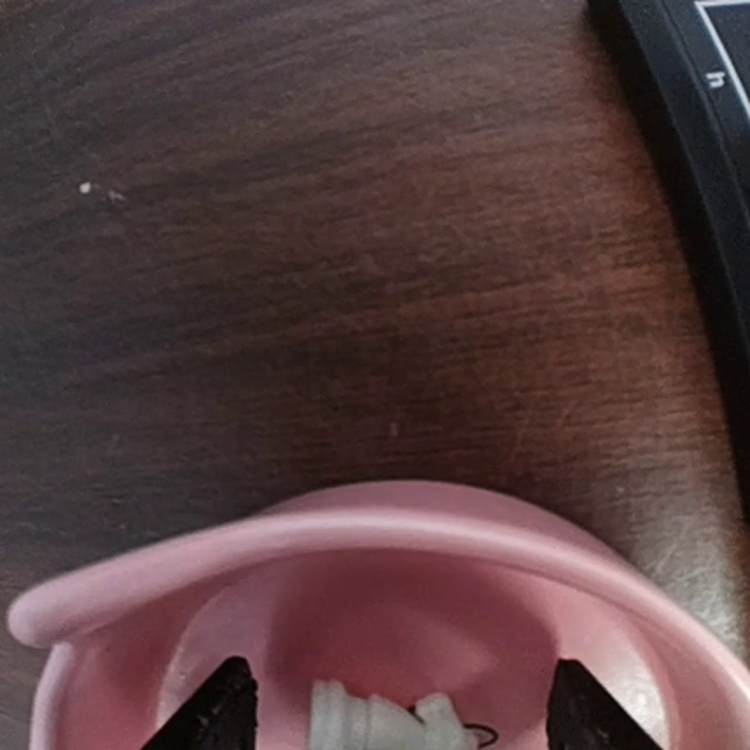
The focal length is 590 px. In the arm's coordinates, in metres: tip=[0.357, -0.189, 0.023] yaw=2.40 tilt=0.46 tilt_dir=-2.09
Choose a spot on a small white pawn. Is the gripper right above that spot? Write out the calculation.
Small white pawn: pixel (368, 731)
Going straight down, the gripper lands at: (405, 682)
Error right in the image ≈ -0.007 m
Error up in the image ≈ -0.010 m
Image right, in the arm's axes = (cos(yaw), sin(yaw)) = (cos(2.40), sin(2.40)) = (-0.737, 0.675)
Image up, in the arm's axes = (-sin(yaw), cos(yaw)) = (-0.675, -0.737)
Move = error right × image right + error up × image up = -0.007 × (-0.737, 0.675) + (-0.010) × (-0.675, -0.737) = (0.012, 0.003) m
New position = tip + move = (0.357, -0.189) + (0.012, 0.003) = (0.369, -0.186) m
Distance to move = √(0.012² + 0.003²) = 0.012 m
Lined up (within 0.02 m)? 0.012 < 0.02, so yes
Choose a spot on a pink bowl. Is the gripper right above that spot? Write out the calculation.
Pink bowl: pixel (402, 591)
Going straight down, the gripper lands at: (405, 682)
Error right in the image ≈ -0.001 m
Error up in the image ≈ 0.018 m
Image right, in the arm's axes = (cos(yaw), sin(yaw)) = (cos(2.40), sin(2.40)) = (-0.737, 0.675)
Image up, in the arm's axes = (-sin(yaw), cos(yaw)) = (-0.675, -0.737)
Move = error right × image right + error up × image up = -0.001 × (-0.737, 0.675) + 0.018 × (-0.675, -0.737) = (-0.011, -0.014) m
New position = tip + move = (0.357, -0.189) + (-0.011, -0.014) = (0.346, -0.203) m
Distance to move = √((-0.011)² + (-0.014)²) = 0.018 m
Lined up (within 0.02 m)? 0.018 < 0.02, so yes
